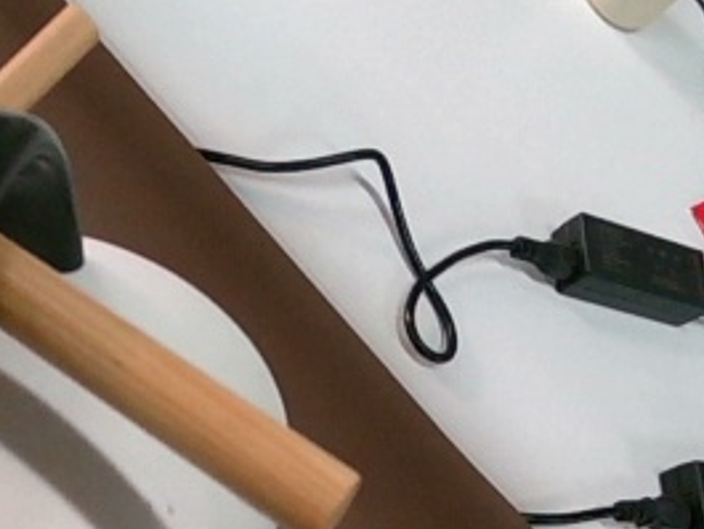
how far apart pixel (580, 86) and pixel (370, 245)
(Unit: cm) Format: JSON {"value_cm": 25.3}
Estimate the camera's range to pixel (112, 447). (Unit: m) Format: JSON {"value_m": 0.144}
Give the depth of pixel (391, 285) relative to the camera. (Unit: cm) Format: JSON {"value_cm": 59.2}
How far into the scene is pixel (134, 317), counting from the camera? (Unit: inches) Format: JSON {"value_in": 6.3}
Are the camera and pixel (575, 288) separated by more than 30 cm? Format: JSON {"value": true}
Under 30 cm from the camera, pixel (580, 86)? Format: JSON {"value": false}
